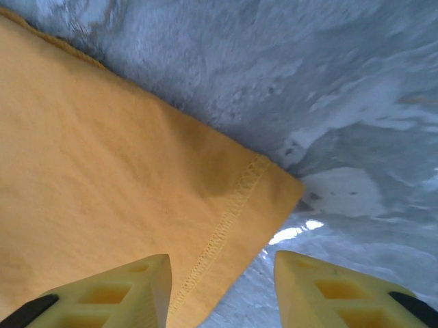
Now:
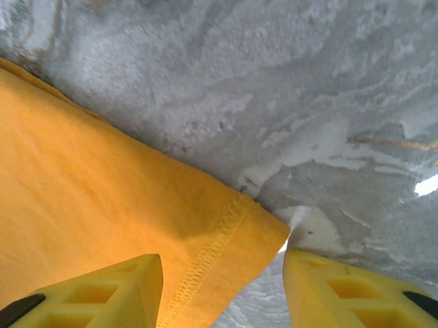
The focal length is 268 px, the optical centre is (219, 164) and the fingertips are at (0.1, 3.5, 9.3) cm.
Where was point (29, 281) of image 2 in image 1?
[69, 244]
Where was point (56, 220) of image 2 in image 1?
[94, 185]
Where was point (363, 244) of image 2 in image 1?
[405, 204]
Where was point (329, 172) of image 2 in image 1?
[376, 133]
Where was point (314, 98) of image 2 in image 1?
[366, 60]
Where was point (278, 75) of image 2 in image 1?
[330, 38]
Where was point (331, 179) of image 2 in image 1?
[378, 140]
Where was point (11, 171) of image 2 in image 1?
[55, 141]
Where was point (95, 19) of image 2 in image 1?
out of view
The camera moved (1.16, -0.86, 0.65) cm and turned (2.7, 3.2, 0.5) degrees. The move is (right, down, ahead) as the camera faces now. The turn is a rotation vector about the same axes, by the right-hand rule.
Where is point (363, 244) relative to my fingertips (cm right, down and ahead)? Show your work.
Match in image 1: (405, 204)
Lens distortion: small
Corrected for the turn = (405, 204) rotated by (-2.7, -3.2, -0.5) degrees = (385, 214)
Disparity in y = 214 − 244 = -30 px
Pixels from centre = 214 − 164 = 50 px
Depth = (focal length × move down − pixels from centre × move ahead) ÷ disparity = (268 × (-0.86) − 50 × 0.65) ÷ (-30) = (-230.48 − 32.5) ÷ (-30) = -262.98 ÷ (-30) = 8.8 cm
Right of the camera = (x − centre x) × depth ÷ focal length = (363 − 219) × 8.8 ÷ 268 = 4.7 cm
Down from the camera = (y − centre y) × depth ÷ focal length = (244 − 164) × 8.8 ÷ 268 = 2.6 cm
Offset = (right, down, depth) − fingertips = (4.7, 2.6, 8.8) − (0.1, 3.5, 9.3) = (4.6, -0.9, -0.5) cm
Would closing now pinch that exact spot? maybe
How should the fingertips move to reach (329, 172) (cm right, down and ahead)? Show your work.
Match in image 1: (376, 133)
Lens distortion: small
Corrected for the turn = (376, 133) rotated by (-2.7, -3.2, -0.5) degrees = (356, 145)
Disparity in x = 356 − 329 = 27 px
Pixels from centre = 356 − 219 = 137 px
Depth = (focal length × move right − pixels from centre × move ahead) ÷ disparity = (268 × 1.16 − 137 × 0.65) ÷ 27 = (310.88 − 89.05) ÷ 27 = 221.83 ÷ 27 = 8.2 cm
Right of the camera = (x − centre x) × depth ÷ focal length = (329 − 219) × 8.2 ÷ 268 = 3.4 cm
Down from the camera = (y − centre y) × depth ÷ focal length = (172 − 164) × 8.2 ÷ 268 = 0.2 cm
Offset = (right, down, depth) − fingertips = (3.4, 0.2, 8.2) − (0.1, 3.5, 9.3) = (3.3, -3.3, -1.1) cm
Would closing now pinch that exact spot? no
